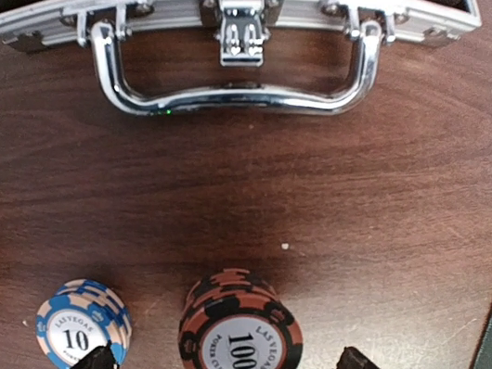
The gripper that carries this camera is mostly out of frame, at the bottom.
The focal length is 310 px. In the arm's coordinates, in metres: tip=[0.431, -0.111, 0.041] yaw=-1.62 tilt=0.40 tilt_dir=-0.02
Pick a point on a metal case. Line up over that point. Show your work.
Metal case: pixel (243, 6)
Spot straight below the gripper: (224, 367)
Offset right in the picture: about 0.005 m
Offset up in the picture: about 0.117 m
Picture right, in the arm's axes = (cos(yaw), sin(yaw)) = (cos(-1.62), sin(-1.62)) = (-0.049, -0.999)
Picture up, in the arm's axes = (-sin(yaw), cos(yaw)) = (0.999, -0.049)
Move = offset right * picture right + offset up * picture up = 0.005 * (-0.049, -0.999) + 0.117 * (0.999, -0.049) = (0.117, -0.011) m
Target = tip + move = (0.431, -0.111) + (0.117, -0.011) = (0.548, -0.122) m
Length of the move = sqrt(0.117^2 + (-0.011)^2) = 0.118 m
Lined up before moving (within 0.02 m)? 0.118 >= 0.02, so no
